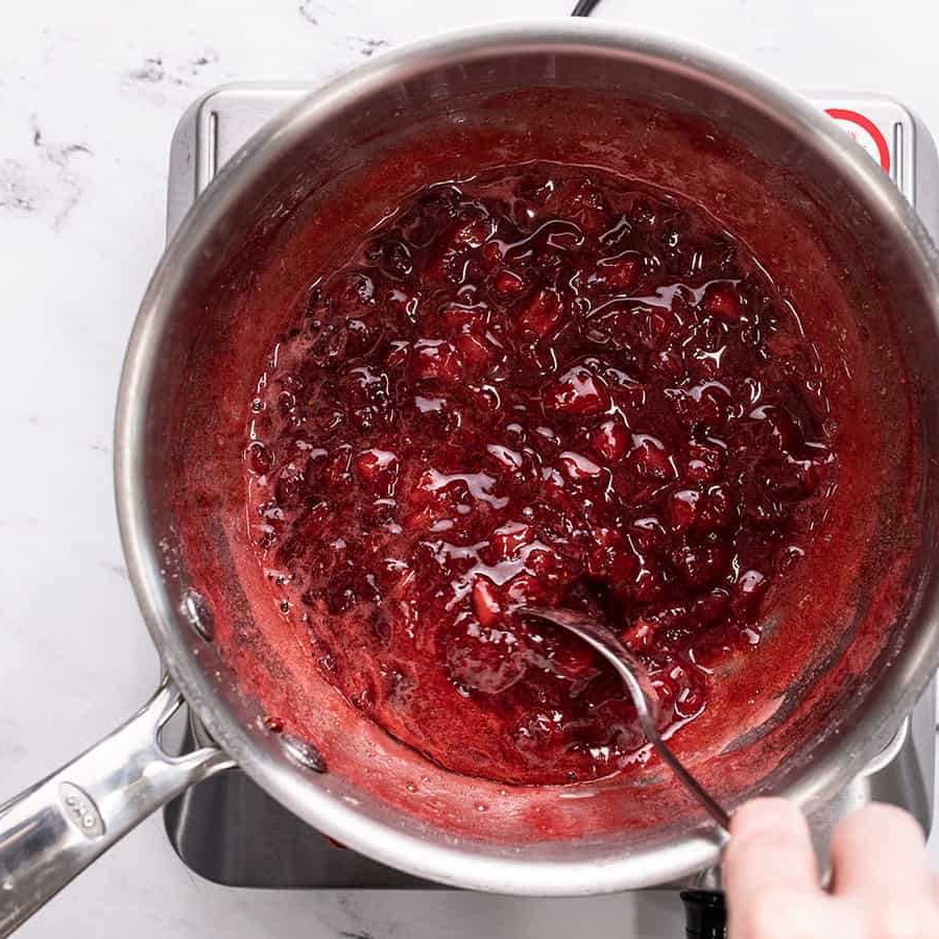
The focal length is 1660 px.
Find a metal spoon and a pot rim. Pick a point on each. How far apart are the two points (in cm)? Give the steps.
Metal spoon: pixel (634, 689), depth ≈ 41.6 cm
Pot rim: pixel (334, 807), depth ≈ 38.9 cm
Offset across the image ≈ 7.6 cm
Depth offset = 41.6 - 38.9 = 2.7 cm
Total distance = √(offset across the image² + depth offset²) = √(7.6² + 2.7²) = 8.1 cm
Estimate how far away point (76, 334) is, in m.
0.504
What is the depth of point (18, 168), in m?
0.508
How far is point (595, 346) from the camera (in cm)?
43.6
